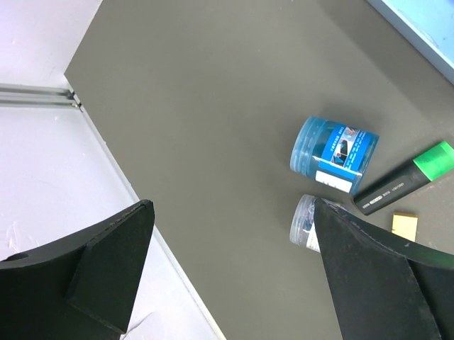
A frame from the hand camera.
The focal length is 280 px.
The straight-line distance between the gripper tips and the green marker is 225mm.
